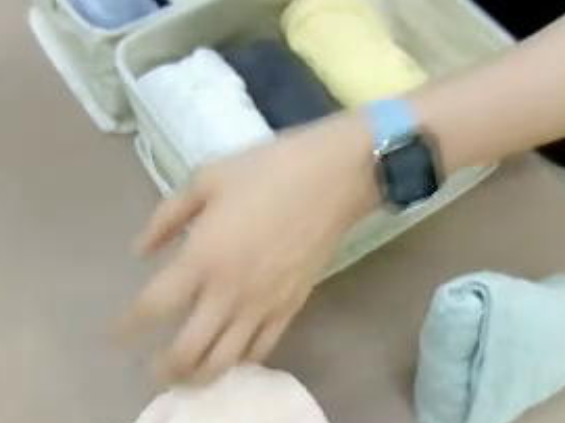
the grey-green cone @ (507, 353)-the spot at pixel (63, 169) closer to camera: grey-green cone @ (507, 353)
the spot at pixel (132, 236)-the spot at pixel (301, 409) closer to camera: spot at pixel (301, 409)
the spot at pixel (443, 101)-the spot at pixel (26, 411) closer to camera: spot at pixel (443, 101)
